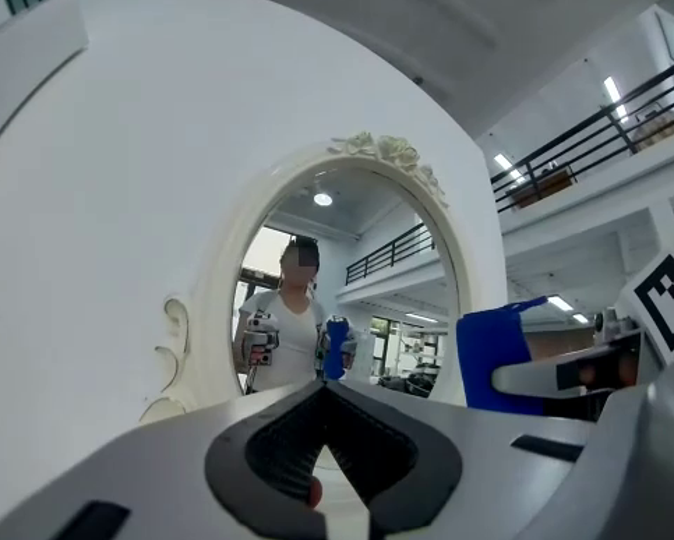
- distance from the spot at pixel <366, 402> to the spot at pixel <207, 270>, in inches? Leave out the unit.
= 10
- What is the depth value of the spot at pixel <366, 402>, in inches? Leave out the unit.
= 3
- In this picture, how far from the camera is the spot at pixel <133, 357>, in inches? Leave out the unit.
= 7
- what depth is the spot at pixel <355, 391> at
Measure in inches. Leave out the unit.
= 4
- Seen from the camera, which is farther off, the spot at pixel <383, 110> or the spot at pixel <207, 270>?
= spot at pixel <383, 110>
